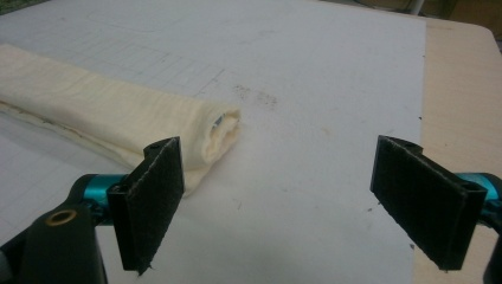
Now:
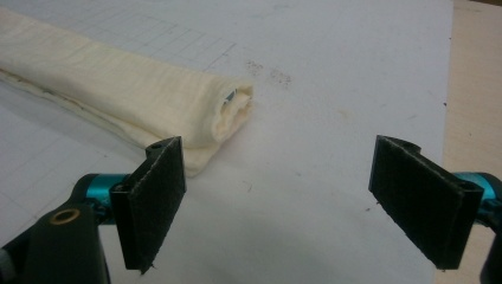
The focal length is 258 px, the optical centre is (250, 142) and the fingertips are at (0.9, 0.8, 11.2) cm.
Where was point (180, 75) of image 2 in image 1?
[172, 101]
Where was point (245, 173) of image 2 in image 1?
[235, 191]
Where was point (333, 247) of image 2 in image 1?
[319, 257]
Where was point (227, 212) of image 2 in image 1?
[218, 229]
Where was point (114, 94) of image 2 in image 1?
[111, 122]
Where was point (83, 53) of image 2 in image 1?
[81, 84]
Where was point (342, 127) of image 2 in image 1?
[325, 143]
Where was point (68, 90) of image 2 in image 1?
[67, 120]
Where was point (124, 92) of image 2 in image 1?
[121, 120]
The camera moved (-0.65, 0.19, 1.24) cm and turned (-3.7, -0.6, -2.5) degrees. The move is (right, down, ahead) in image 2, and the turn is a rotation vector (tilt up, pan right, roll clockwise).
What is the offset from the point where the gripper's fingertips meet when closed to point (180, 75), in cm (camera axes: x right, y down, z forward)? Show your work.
Match in image 1: (172, 101)
Lens distortion: small
Corrected for the turn = (172, 101) rotated by (3.7, 0.6, 2.5) degrees = (176, 81)
Shift in y = 81 - 75 = 6 px, too small to triangulate
Depth by eye ≈ 20.4 cm
Right of the camera = (x - centre x) · depth / focal length = (180 - 250) · 20.4 / 258 = -5.5 cm
Down from the camera = (y - centre y) · depth / focal length = (75 - 142) · 20.4 / 258 = -5.3 cm
From the fingertips = (right, down, depth) - fingertips = (-5.5, -5.3, 20.4) - (0.9, 0.8, 11.2) = (-6.4, -6.1, 9.2) cm
Between the fingers? no
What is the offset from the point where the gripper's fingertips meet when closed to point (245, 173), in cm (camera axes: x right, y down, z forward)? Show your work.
Match in image 1: (235, 191)
Lens distortion: small
Corrected for the turn = (235, 191) rotated by (3.7, 0.6, 2.5) degrees = (236, 173)
Shift in x = 236 - 245 = -9 px, too small to triangulate
Depth by eye ≈ 16.3 cm
Right of the camera = (x - centre x) · depth / focal length = (245 - 250) · 16.3 / 258 = -0.3 cm
Down from the camera = (y - centre y) · depth / focal length = (173 - 142) · 16.3 / 258 = 2.0 cm
From the fingertips = (right, down, depth) - fingertips = (-0.3, 2.0, 16.3) - (0.9, 0.8, 11.2) = (-1.2, 1.2, 5.1) cm
Between the fingers? no
